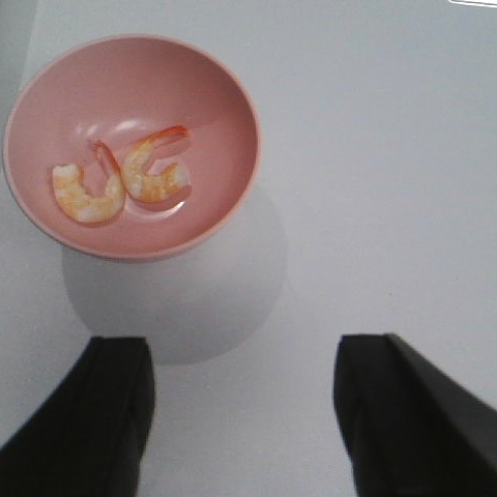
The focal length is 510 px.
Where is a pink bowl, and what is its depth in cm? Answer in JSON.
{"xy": [115, 90], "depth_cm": 30.8}
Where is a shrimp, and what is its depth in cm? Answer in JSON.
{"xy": [85, 207], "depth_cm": 29.7}
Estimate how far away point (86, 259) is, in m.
0.310
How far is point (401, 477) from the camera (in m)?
0.077
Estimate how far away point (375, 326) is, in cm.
30.6
